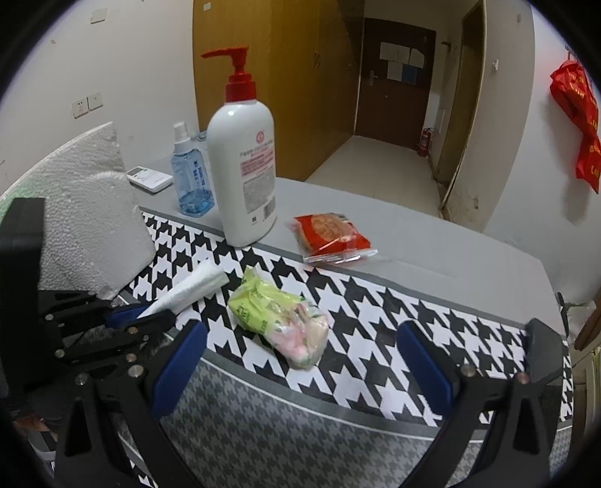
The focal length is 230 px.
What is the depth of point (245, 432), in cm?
11.5
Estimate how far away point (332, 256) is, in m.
0.21
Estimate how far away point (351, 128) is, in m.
3.03
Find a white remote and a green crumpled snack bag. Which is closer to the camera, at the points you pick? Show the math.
White remote: pixel (148, 178), depth ≈ 36.8 cm
Green crumpled snack bag: pixel (280, 317), depth ≈ 14.8 cm
Comparison: 14.8 < 36.8
Closer: green crumpled snack bag
